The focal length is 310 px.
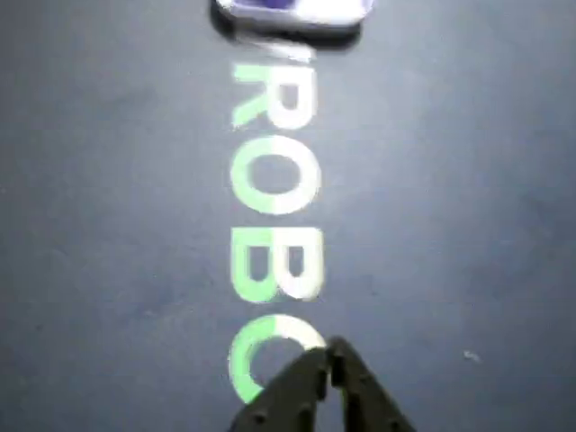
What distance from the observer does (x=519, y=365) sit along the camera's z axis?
6.00 inches

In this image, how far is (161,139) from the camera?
13.5 cm

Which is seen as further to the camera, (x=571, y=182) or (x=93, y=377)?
(x=571, y=182)

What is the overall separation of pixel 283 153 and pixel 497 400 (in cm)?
15.5

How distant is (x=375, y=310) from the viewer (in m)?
0.14

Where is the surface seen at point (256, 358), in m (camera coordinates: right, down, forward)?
(-0.012, 0.058, 0.130)

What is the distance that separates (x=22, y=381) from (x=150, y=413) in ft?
0.16

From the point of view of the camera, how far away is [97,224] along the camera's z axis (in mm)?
126

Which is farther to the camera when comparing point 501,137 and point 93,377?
point 501,137

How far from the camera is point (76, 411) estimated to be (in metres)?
0.12

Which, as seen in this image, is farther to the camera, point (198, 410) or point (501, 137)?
point (501, 137)

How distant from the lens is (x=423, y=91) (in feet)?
0.53

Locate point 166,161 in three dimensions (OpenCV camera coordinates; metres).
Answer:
(-0.052, -0.025, 0.134)

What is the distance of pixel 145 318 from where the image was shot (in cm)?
12.5

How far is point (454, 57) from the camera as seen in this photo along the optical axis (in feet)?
0.56

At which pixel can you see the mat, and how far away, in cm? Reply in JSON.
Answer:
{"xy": [109, 225], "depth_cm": 12.7}

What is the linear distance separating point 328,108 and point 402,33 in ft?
0.20

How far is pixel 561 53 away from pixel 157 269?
0.857 feet
